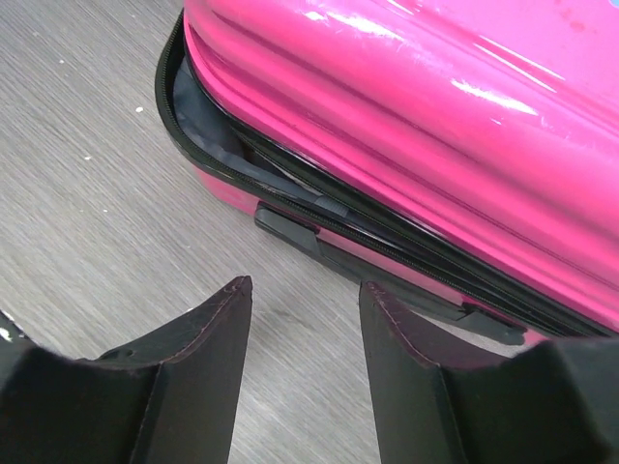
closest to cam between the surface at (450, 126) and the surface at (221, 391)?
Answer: surface at (221, 391)
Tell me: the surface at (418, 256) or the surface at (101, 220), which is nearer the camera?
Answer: surface at (418, 256)
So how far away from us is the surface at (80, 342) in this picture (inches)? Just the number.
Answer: 11.7
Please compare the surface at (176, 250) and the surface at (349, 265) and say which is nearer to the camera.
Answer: surface at (349, 265)
